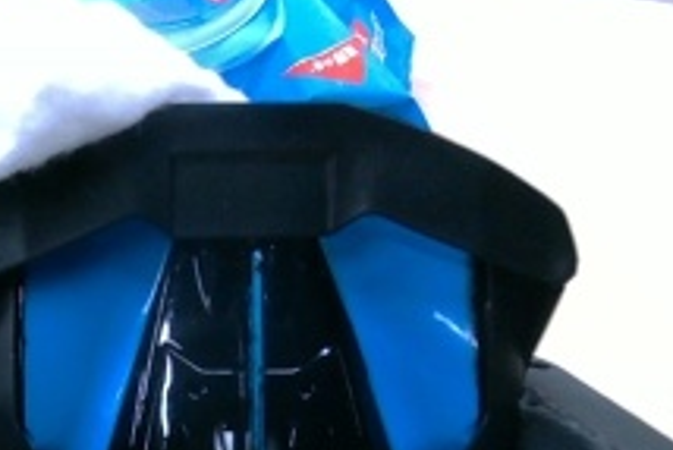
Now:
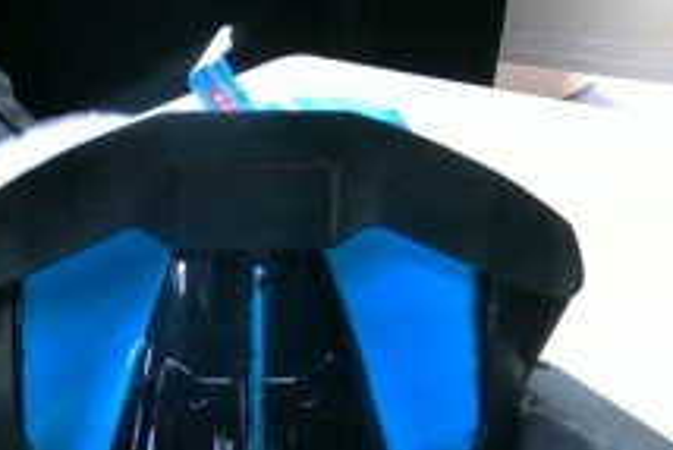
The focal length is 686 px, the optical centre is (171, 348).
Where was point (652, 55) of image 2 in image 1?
out of view
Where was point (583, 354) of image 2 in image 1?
hidden
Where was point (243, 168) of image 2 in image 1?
moved
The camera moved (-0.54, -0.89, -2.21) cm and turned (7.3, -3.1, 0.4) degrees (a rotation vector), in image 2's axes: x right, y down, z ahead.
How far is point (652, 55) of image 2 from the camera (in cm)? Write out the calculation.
Match in image 1: out of view, so can't triangulate
Depth by eye ≈ 121.5 cm
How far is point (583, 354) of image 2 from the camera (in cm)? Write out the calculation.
Match in image 1: hidden, so can't triangulate
Depth by eye ≈ 27.2 cm
